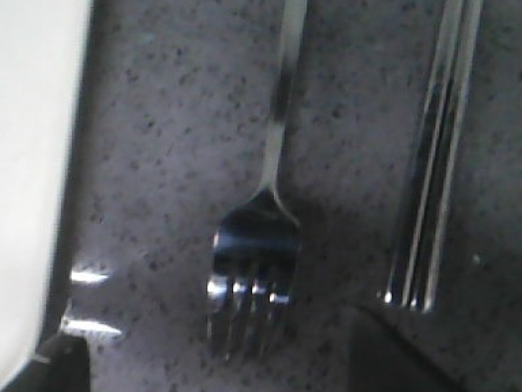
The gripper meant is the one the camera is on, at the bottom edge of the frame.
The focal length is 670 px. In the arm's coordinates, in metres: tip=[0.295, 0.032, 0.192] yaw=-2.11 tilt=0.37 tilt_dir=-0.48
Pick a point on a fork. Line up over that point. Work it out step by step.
Fork: at (256, 243)
Spot straight below the gripper: (232, 309)
Offset right in the picture ≈ 0.008 m
Offset up in the picture ≈ 0.019 m
Picture right, in the arm's axes = (cos(yaw), sin(yaw)) = (cos(-2.11), sin(-2.11)) = (-0.513, -0.858)
Picture up, in the arm's axes = (-sin(yaw), cos(yaw)) = (0.858, -0.513)
Move = offset right * picture right + offset up * picture up = 0.008 * (-0.513, -0.858) + 0.019 * (0.858, -0.513) = (0.012, -0.017) m
Goal = tip + move = (0.295, 0.032) + (0.012, -0.017) = (0.307, 0.015) m
Length of the move = sqrt(0.012^2 + (-0.017)^2) = 0.021 m
Already lined up (within 0.02 m)? 0.021 >= 0.02, so no
